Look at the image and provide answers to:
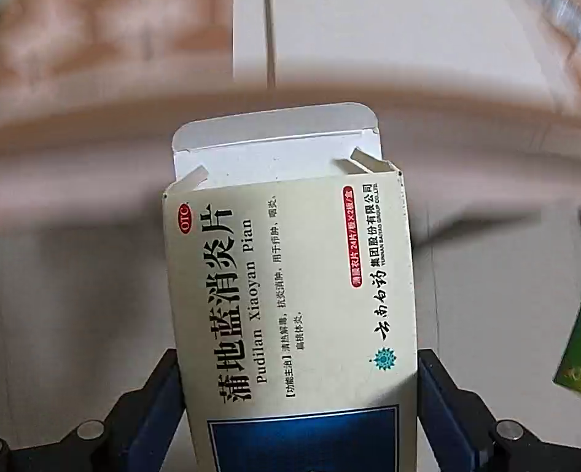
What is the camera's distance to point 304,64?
0.813ft

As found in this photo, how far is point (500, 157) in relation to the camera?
262mm

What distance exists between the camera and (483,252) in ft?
3.378

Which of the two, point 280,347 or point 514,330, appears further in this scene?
point 514,330

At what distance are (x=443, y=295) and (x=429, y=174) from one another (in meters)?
0.827

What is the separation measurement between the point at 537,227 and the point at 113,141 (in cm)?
127.4

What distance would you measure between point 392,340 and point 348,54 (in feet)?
0.735

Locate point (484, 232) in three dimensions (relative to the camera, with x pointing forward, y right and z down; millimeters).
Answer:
(1046, 590, -17)

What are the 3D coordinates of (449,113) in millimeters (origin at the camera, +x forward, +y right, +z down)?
(253, 117, -92)

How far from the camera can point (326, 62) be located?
250mm

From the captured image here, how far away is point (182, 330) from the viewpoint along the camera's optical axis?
10.1 centimetres

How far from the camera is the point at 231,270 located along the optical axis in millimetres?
102

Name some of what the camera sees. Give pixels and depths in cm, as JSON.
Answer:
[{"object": "cream box", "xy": [296, 329], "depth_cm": 10.1}]

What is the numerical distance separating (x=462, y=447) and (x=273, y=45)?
0.866ft

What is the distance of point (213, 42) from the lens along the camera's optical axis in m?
0.246

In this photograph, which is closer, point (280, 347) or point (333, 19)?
point (280, 347)

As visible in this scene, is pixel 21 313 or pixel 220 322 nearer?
pixel 220 322

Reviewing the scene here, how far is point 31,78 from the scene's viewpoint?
0.230m
